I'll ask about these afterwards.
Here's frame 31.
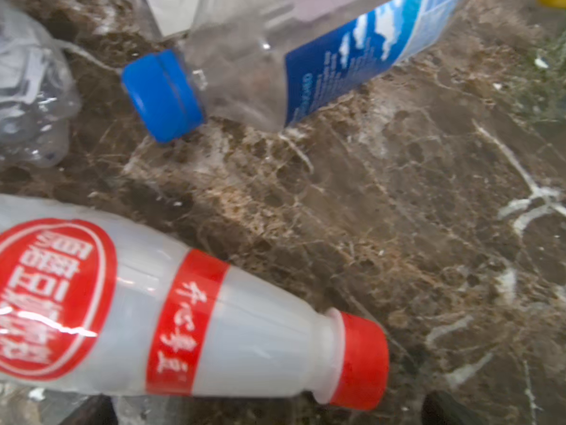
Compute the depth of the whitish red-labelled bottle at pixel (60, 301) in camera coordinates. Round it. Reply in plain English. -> Somewhere near 8 cm.
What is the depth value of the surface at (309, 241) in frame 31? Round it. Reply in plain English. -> Its depth is about 15 cm.
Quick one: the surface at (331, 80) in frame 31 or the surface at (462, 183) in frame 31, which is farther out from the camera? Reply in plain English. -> The surface at (462, 183) in frame 31, by depth.
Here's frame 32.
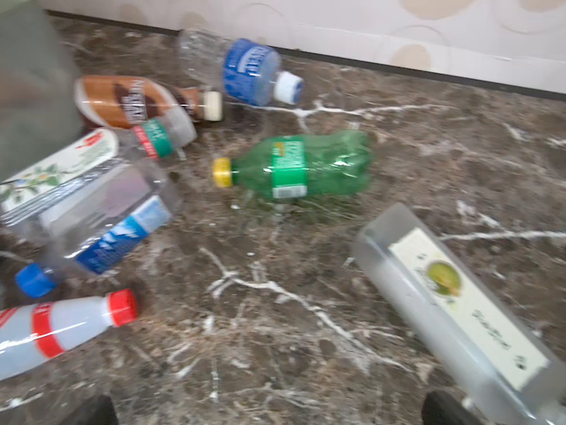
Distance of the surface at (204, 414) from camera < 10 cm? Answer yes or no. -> No.
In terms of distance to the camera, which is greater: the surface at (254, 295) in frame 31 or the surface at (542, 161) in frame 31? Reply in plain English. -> That would be the surface at (542, 161) in frame 31.
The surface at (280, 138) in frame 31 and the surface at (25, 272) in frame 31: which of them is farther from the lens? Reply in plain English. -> The surface at (280, 138) in frame 31, by depth.
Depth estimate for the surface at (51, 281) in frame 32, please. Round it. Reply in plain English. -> 29 cm from the camera.
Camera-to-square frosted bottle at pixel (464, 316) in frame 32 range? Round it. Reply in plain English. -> 24 cm or so.
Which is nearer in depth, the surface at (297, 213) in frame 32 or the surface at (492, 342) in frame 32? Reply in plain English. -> The surface at (492, 342) in frame 32 is nearer the lens.
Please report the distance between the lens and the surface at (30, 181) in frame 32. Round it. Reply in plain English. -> Somewhere near 30 cm.
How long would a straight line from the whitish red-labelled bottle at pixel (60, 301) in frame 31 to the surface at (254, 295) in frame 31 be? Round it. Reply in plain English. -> The distance is about 5 cm.
